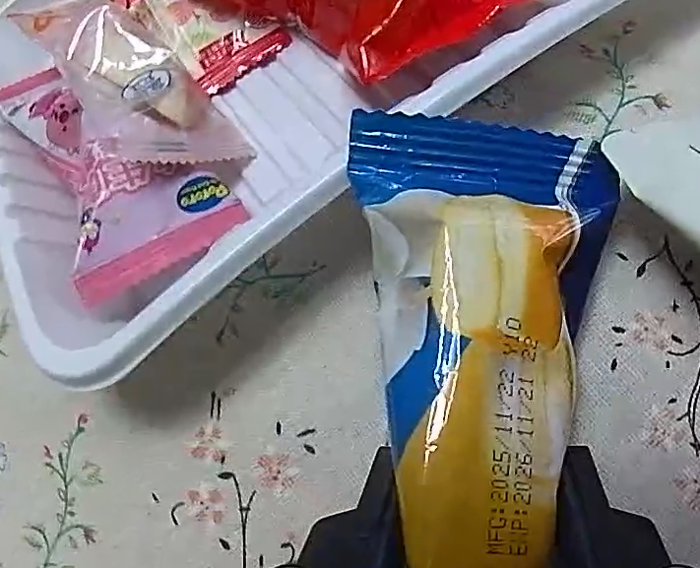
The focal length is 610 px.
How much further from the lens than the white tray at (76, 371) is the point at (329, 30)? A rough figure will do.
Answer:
About 37 millimetres.
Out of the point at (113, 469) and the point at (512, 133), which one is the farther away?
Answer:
The point at (113, 469) is the more distant one.
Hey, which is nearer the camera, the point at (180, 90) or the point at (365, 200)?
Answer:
The nearer one is the point at (365, 200).
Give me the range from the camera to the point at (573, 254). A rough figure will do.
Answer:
The camera is 115 millimetres from the point at (573, 254).
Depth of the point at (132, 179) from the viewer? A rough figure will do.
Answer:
The camera is 148 millimetres from the point at (132, 179).
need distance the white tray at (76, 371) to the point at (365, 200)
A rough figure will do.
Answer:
Roughly 71 millimetres in a straight line.
